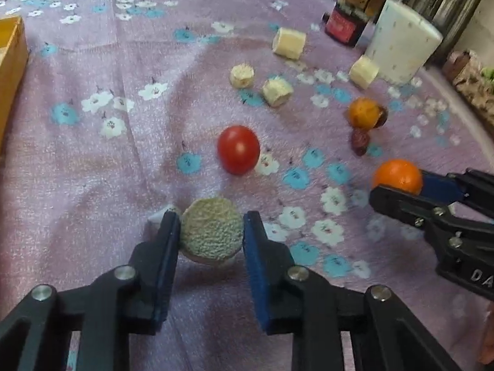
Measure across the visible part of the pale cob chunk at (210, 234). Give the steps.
True size ≈ 3.1 cm
Edge pixels: (209, 265), (213, 196)
Size in the image = sqrt((213 - 209)^2 + (265 - 196)^2) = 69 px
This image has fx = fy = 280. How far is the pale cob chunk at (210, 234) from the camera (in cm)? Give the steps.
Depth = focal length * true size / size in the image = 280 * 3.1 / 69 = 12.6 cm
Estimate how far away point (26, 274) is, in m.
0.120
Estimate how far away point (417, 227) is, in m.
0.119
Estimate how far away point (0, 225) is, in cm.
13.2
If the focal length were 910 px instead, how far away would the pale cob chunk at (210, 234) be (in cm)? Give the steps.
Depth = focal length * true size / size in the image = 910 * 3.1 / 69 = 40.9 cm
